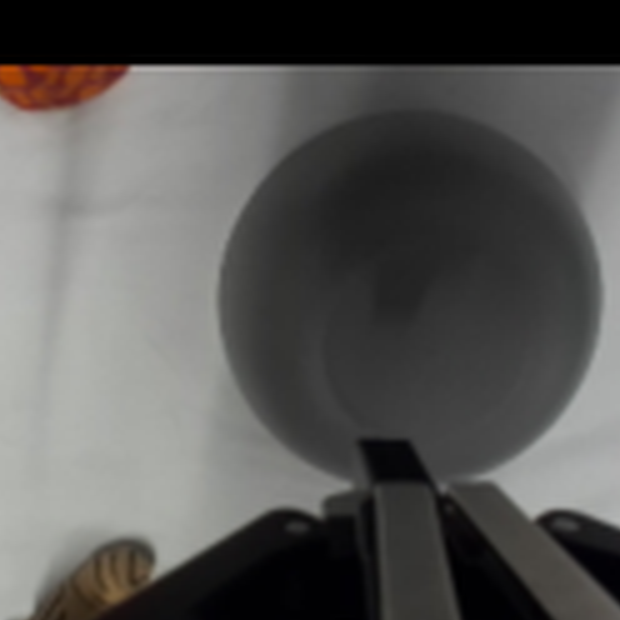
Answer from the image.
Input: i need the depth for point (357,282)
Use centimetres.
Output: Depth: 23.2 centimetres.
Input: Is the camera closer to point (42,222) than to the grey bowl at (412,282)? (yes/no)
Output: no
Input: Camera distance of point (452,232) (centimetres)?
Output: Point (452,232) sits about 23.0 centimetres away.
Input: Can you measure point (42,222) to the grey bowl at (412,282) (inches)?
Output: It's about 6.6 inches.
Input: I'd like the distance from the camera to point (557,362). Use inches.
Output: Looks like 9.5 inches.
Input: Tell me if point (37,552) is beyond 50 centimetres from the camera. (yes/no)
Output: no
